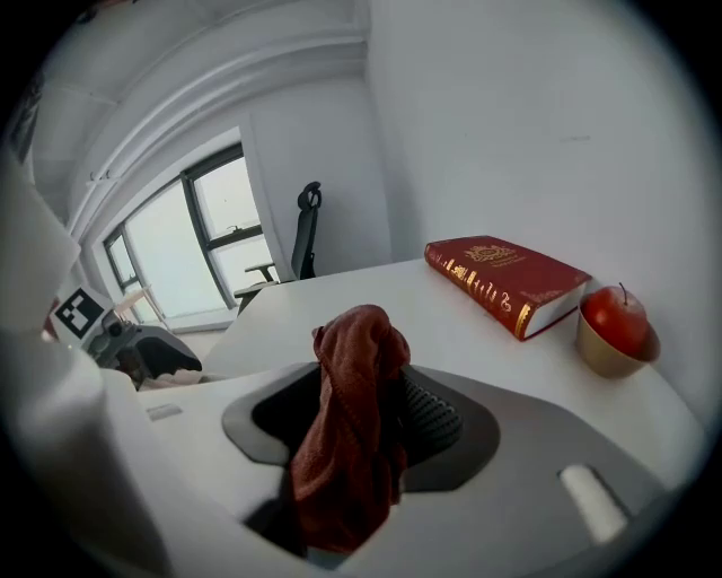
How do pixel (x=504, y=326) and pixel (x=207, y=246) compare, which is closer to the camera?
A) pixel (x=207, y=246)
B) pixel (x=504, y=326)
B) pixel (x=504, y=326)

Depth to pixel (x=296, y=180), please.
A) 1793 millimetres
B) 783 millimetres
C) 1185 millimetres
C) 1185 millimetres

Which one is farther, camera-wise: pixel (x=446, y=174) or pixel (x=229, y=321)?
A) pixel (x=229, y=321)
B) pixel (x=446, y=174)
A) pixel (x=229, y=321)

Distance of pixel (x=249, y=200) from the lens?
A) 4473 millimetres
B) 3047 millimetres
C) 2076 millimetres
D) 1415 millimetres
D) 1415 millimetres

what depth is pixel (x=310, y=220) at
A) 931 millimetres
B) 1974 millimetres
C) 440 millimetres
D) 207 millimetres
A) 931 millimetres

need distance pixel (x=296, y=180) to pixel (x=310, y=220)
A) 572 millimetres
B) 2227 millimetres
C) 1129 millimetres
A) 572 millimetres

